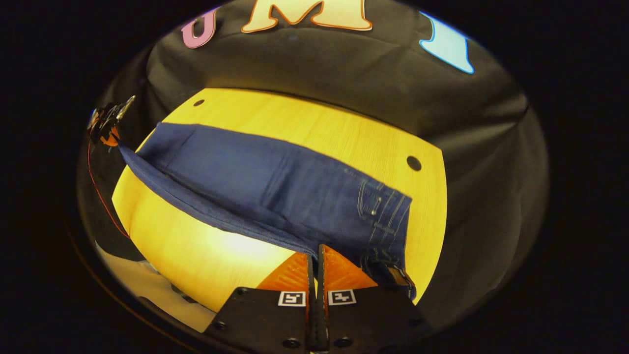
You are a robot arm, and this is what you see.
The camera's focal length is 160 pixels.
- i need the depth for the jeans located at (x=275, y=192)
In inches, please.
- 12.4 in.
- What's the camera depth reading for the yellow wooden table located at (x=314, y=132)? In inches, please.
- 16.5 in.
- Determine the distance from the surface at (x=340, y=213) to the yellow wooden table located at (x=314, y=132). In inches, please.
- 10.1 in.
- Need depth of the surface at (x=332, y=220) from the camera. In inches, please.
- 11.6 in.
- Estimate how far from the lens the surface at (x=295, y=204) is. In inches, please.
- 12.2 in.
- How far does the surface at (x=322, y=221) lie from the point of view of this shot? In inches, please.
- 11.5 in.
